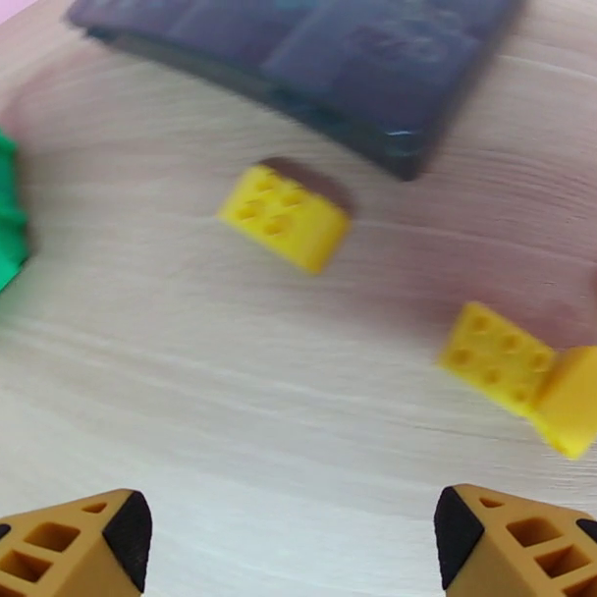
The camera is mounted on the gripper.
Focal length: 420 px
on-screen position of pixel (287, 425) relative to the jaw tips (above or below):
above
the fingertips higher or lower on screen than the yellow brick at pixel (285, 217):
lower
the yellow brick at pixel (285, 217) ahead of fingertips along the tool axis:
0.131 metres
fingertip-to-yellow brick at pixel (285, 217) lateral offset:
0.003 metres left
